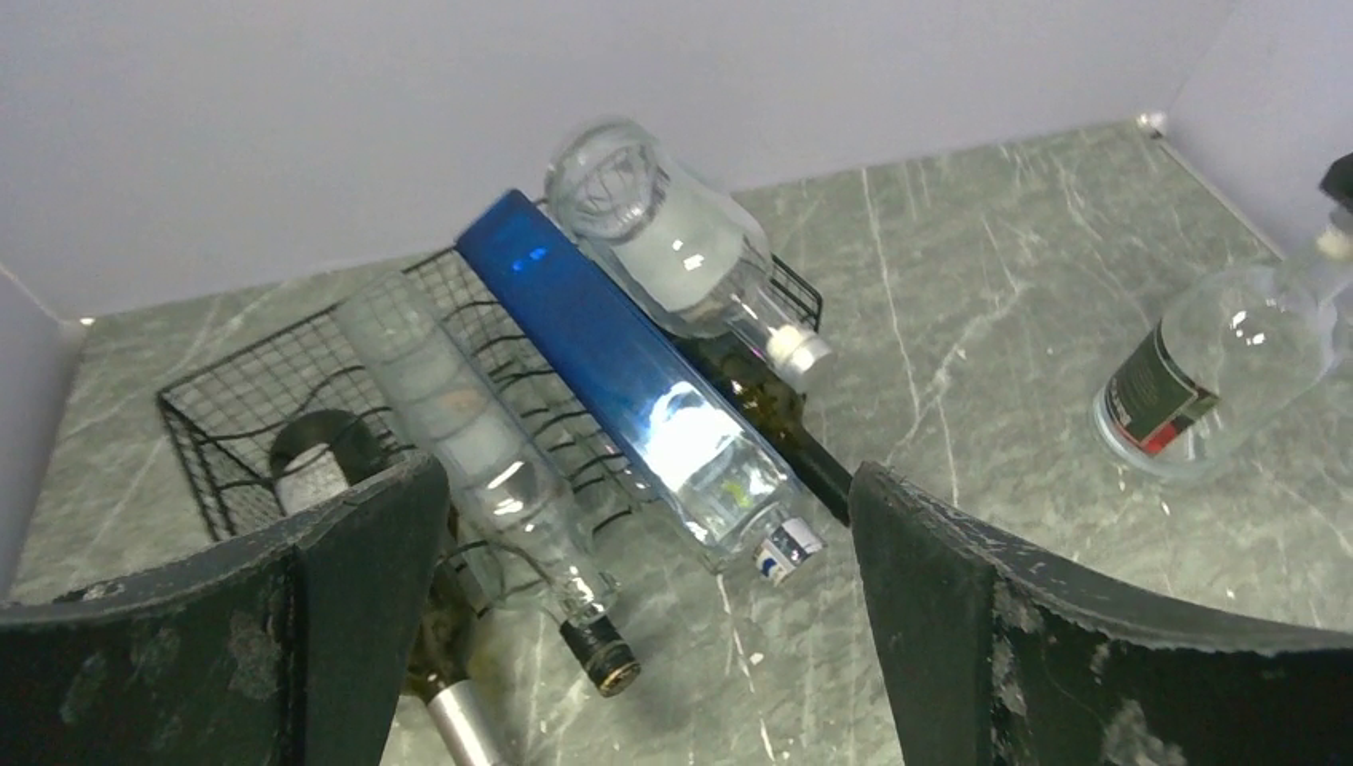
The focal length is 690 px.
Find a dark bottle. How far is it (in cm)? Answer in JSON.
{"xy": [763, 398], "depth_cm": 49.7}
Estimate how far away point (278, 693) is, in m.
0.08
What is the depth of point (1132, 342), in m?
0.60
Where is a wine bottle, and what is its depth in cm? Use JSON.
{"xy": [439, 682], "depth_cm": 40.2}
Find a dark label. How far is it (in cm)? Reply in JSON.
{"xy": [1157, 402], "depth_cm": 47.1}
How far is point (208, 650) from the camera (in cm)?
7.1
